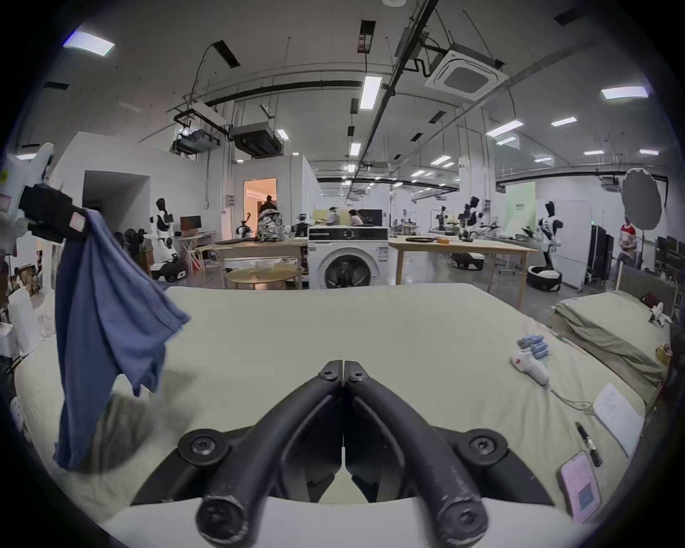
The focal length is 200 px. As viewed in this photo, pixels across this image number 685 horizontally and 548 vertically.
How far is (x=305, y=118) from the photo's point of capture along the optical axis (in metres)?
6.402

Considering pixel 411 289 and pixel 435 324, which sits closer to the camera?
pixel 435 324

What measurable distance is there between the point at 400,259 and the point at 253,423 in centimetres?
147.5

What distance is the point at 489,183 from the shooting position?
502.1 cm

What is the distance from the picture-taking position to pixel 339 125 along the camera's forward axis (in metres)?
7.149

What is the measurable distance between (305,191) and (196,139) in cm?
389.3

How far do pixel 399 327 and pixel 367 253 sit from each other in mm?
901

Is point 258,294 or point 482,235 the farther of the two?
point 482,235

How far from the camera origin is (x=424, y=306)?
0.761 m

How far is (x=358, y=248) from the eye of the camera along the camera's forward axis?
4.719ft

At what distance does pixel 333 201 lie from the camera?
26.983 ft

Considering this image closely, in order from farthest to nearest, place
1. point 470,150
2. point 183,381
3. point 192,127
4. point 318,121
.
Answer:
point 318,121
point 470,150
point 192,127
point 183,381

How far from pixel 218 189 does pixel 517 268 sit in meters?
8.430

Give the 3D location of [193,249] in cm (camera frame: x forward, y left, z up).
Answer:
(378.9, 338.9, 56.8)

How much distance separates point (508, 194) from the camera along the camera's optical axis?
3.789 m

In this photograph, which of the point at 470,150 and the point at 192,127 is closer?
the point at 192,127

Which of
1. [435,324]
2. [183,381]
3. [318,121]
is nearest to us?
[183,381]

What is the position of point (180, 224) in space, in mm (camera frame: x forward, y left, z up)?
(4248, 4384, 1333)

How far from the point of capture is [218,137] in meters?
4.419

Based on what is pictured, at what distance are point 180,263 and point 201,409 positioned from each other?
3851 millimetres

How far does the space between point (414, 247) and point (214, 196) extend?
602.4 centimetres

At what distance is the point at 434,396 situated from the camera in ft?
1.083

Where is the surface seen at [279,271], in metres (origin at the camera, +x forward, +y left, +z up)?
(1.887, 0.603, 0.024)
